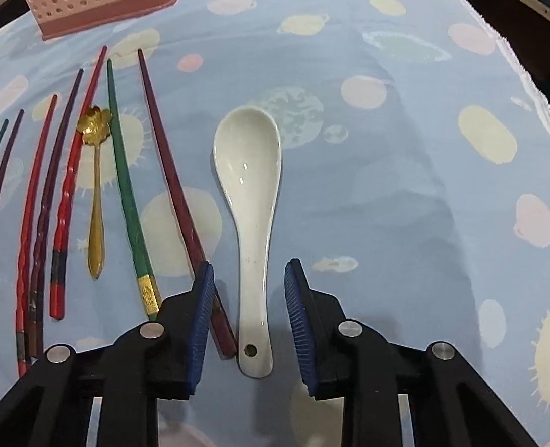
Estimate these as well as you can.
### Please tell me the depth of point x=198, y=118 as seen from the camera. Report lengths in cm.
18.5 cm

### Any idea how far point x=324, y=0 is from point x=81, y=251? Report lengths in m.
0.278 m

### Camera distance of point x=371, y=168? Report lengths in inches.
6.3 in

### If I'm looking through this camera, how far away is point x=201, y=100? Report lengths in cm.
19.1 cm

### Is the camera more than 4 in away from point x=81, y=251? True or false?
true

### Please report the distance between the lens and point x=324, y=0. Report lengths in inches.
8.9 in

